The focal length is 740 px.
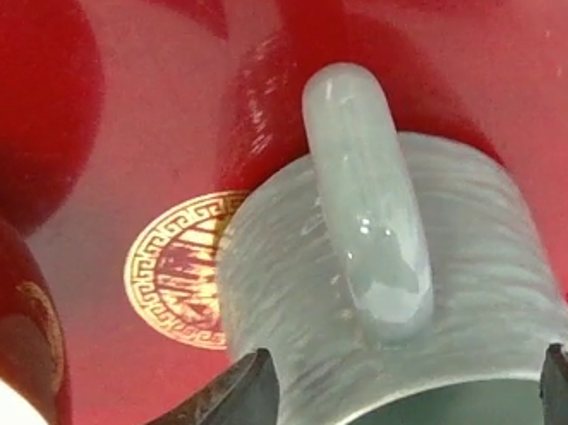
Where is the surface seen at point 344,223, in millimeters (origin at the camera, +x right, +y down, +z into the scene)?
(14, 3, 165)

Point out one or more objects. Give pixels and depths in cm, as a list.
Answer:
- grey-blue cup [484, 271]: 17.6 cm

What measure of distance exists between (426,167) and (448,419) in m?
0.078

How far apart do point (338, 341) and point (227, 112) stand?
2.86 inches

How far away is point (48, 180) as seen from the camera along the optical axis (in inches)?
8.49

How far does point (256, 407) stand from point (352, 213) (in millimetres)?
52

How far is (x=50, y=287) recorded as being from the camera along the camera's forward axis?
0.792 ft

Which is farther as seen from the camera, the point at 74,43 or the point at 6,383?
the point at 74,43

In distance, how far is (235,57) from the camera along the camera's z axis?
197 mm

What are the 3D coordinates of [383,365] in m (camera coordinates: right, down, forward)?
(0.022, 0.034, 0.159)

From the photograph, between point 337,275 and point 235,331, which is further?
point 235,331

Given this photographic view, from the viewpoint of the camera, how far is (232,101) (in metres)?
0.205

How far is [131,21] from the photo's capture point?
0.188 metres

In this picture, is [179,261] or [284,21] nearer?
[284,21]

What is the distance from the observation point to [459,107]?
0.695ft

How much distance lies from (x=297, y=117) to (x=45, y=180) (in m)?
0.070

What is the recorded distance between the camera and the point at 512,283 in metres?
0.175

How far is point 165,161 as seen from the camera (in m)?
0.216
